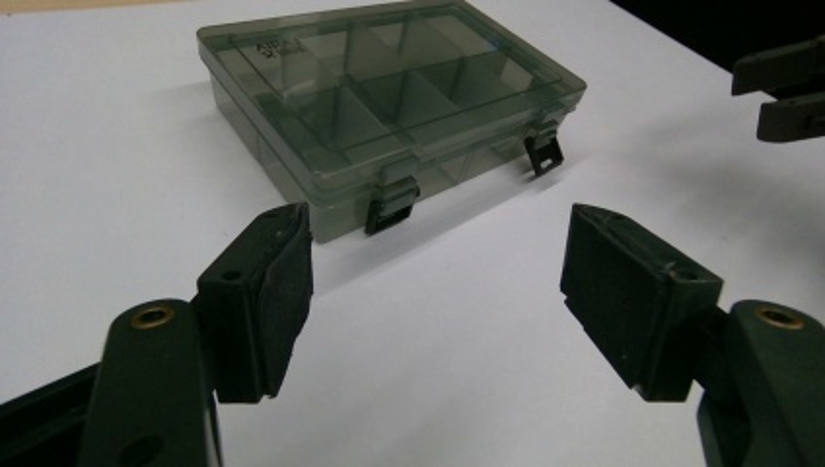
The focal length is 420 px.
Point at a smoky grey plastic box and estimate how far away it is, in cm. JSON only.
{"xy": [382, 100], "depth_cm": 25.6}
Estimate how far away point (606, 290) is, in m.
0.087
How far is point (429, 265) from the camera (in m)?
0.218
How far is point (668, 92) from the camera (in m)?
0.412
